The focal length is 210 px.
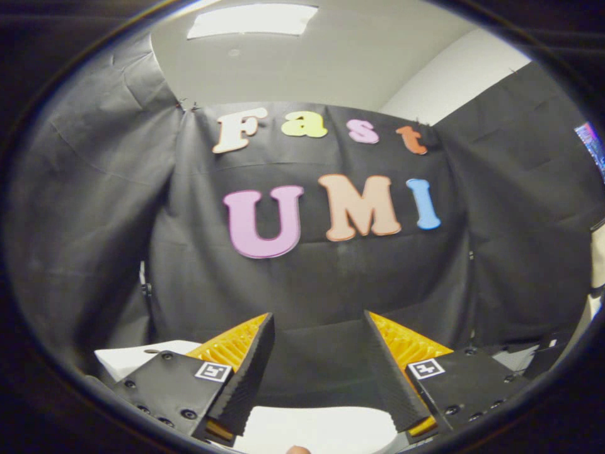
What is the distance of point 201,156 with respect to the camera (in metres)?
0.84

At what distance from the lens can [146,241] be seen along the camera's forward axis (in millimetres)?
650

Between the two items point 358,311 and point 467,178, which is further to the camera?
point 467,178

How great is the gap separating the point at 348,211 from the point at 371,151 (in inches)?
17.05

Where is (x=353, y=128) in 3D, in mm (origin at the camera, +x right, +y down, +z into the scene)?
(256, -604, 963)

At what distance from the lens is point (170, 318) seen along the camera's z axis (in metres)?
0.58

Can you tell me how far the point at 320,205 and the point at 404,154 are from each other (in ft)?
2.10

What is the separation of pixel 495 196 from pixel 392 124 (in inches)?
31.98

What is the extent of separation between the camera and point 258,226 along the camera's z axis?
29.95 inches

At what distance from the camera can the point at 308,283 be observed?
0.71m

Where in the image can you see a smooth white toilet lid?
(317,430)

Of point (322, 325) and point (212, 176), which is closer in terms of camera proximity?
point (322, 325)

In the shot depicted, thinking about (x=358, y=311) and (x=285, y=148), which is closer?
(x=358, y=311)

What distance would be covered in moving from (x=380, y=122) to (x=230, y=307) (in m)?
1.35

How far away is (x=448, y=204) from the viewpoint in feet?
3.03

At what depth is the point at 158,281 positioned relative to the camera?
0.62 metres

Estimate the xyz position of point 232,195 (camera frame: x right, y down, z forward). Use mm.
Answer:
(-282, -144, 787)

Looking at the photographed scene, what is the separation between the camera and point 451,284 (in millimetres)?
782
